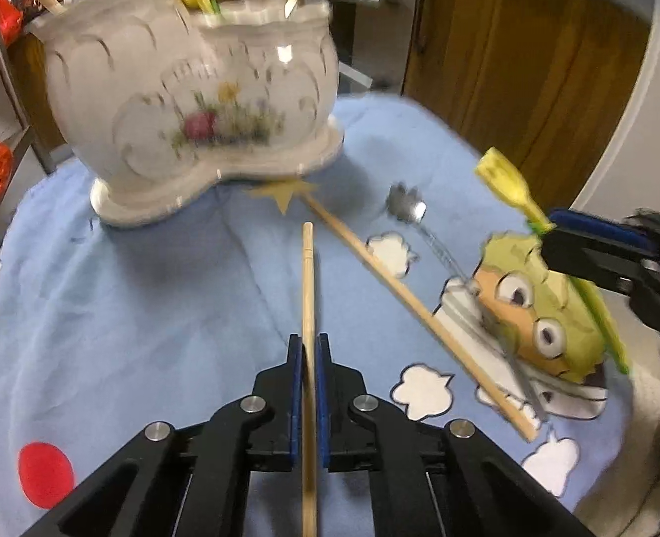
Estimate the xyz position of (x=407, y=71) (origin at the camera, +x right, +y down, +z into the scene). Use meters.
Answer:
(0.168, -0.403, 0.521)

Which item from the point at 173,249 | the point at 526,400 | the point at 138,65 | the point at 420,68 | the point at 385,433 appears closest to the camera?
the point at 385,433

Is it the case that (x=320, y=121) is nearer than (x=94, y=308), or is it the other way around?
(x=94, y=308)

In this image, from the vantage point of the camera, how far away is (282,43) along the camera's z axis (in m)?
0.12

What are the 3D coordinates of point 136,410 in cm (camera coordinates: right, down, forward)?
(-8.9, 6.7, 11.0)

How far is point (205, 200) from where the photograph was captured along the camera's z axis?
189mm

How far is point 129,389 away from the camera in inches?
4.53

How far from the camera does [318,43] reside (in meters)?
0.14

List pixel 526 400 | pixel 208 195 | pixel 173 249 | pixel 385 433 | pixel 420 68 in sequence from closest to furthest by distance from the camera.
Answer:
pixel 385 433 → pixel 526 400 → pixel 173 249 → pixel 208 195 → pixel 420 68

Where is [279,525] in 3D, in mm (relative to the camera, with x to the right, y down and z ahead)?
(-18, 105, 91)

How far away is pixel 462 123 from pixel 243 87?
0.47m

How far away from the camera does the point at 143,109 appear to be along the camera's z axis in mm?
112

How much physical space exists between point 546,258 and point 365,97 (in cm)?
27.3

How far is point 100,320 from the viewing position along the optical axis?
0.13m

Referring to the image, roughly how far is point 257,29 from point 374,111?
0.19 metres

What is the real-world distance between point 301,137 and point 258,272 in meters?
0.09

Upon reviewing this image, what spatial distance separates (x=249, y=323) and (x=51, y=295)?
0.441 ft

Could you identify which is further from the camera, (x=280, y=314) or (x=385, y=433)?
(x=280, y=314)

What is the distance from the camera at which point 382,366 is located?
13.8 cm

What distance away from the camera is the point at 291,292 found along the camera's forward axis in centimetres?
15.7

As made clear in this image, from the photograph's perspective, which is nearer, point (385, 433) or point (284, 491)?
point (385, 433)

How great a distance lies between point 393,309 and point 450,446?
100 millimetres

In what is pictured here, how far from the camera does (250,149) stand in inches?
6.88
